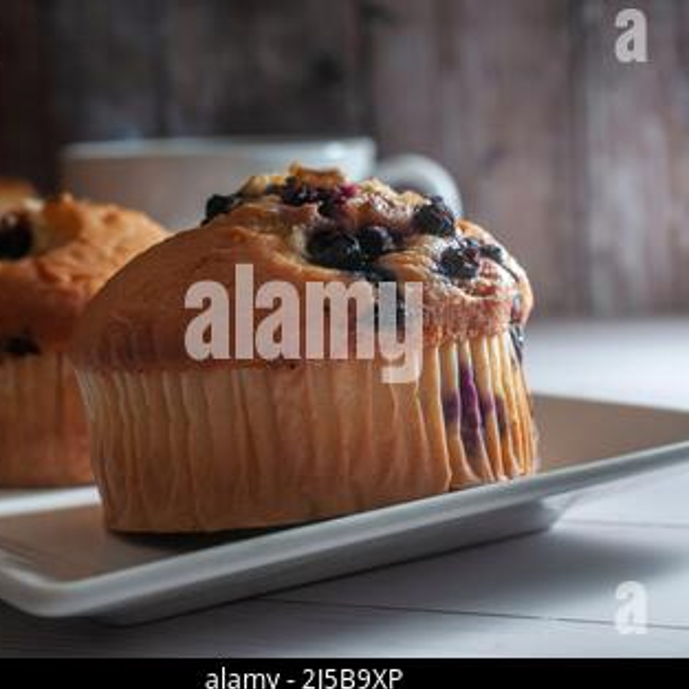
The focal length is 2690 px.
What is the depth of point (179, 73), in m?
0.812
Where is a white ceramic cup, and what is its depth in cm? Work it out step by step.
Location: (227, 168)
Opposite edges: (64, 172), (443, 168)
Size in pixels = √((443 − 64)² + (172 − 168)²) = 379 px
Physical size ≈ 9.8 cm
Distance = focal length × physical size ÷ size in pixels = 2690 × 9.8 ÷ 379 = 69.6 cm
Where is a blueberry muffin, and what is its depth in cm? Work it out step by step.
Location: (307, 401)
Opposite edges: (86, 410), (527, 313)
Size in pixels = √((527 − 86)² + (410 − 313)²) = 452 px
Physical size ≈ 7.6 cm
Distance = focal length × physical size ÷ size in pixels = 2690 × 7.6 ÷ 452 = 45.2 cm
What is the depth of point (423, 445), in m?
0.450
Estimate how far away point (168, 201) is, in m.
0.698
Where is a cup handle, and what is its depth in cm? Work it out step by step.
Location: (421, 177)
Opposite edges: (381, 161), (461, 197)
Size in pixels = √((461 − 381)² + (197 − 161)²) = 88 px
Physical size ≈ 2.3 cm
Distance = focal length × physical size ÷ size in pixels = 2690 × 2.3 ÷ 88 = 70.3 cm
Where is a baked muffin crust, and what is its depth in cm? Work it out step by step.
Location: (302, 256)
Opposite edges: (91, 304), (496, 243)
Size in pixels = √((496 − 91)² + (304 − 243)²) = 410 px
Physical size ≈ 7.0 cm
Distance = focal length × physical size ÷ size in pixels = 2690 × 7.0 ÷ 410 = 45.9 cm
